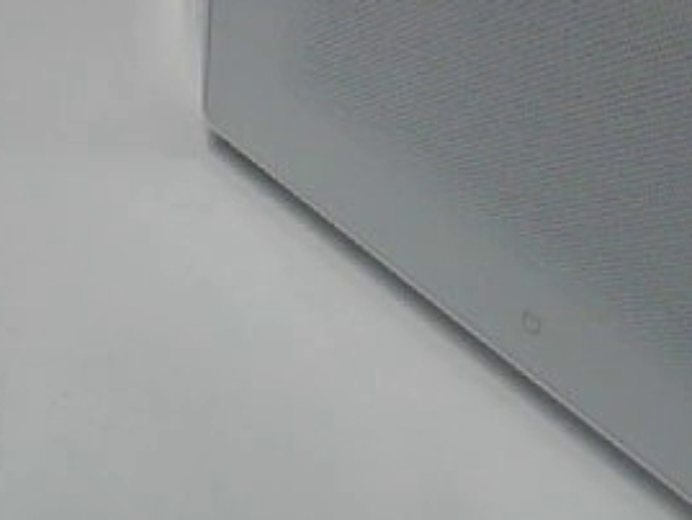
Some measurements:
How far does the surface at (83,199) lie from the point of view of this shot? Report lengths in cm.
I'd say 53.3 cm.
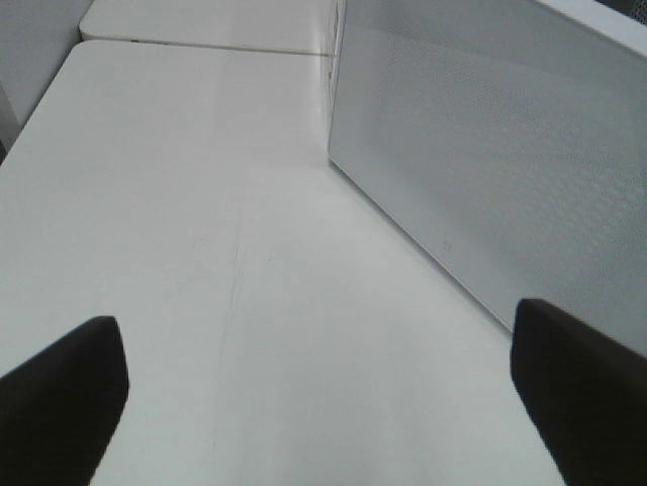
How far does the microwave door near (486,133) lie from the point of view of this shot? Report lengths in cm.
I'd say 35.7 cm.
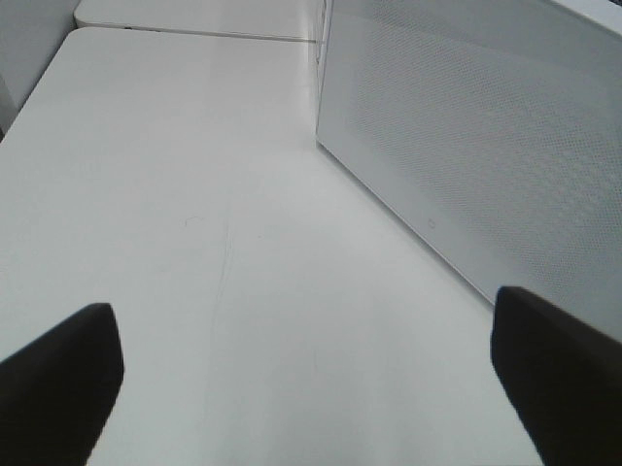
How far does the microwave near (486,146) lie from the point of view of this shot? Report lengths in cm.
I'd say 35.3 cm.
